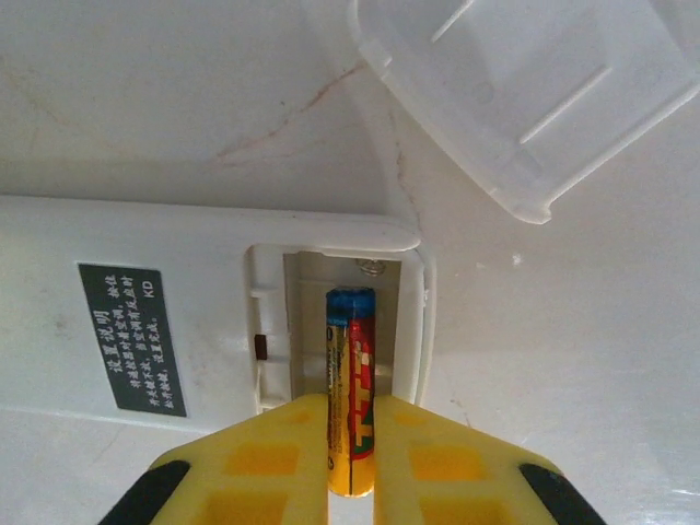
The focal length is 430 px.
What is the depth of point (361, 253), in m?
0.080
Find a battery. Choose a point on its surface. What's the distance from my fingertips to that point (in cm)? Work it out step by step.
Where the fingertips would meet: pixel (354, 416), depth ≈ 9.4 cm
Battery: pixel (348, 305), depth ≈ 8.6 cm
Ahead = object depth - fingertip depth = 8.6 - 9.4 = -0.8 cm
Right of the fingertips ≈ -0.1 cm
Down from the fingertips ≈ -2.5 cm
Straight-line distance = sqrt(ahead^2 + right^2 + down^2) = sqrt((-0.8)^2 + (-0.1)^2 + (-2.5)^2) = 2.6 cm
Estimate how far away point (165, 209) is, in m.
0.086
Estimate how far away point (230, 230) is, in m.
0.080
